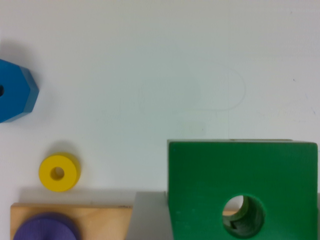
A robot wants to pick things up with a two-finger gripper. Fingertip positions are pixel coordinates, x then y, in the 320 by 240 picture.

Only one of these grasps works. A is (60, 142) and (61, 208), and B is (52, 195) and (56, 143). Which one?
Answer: B

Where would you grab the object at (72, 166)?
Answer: [[45, 148], [78, 193]]

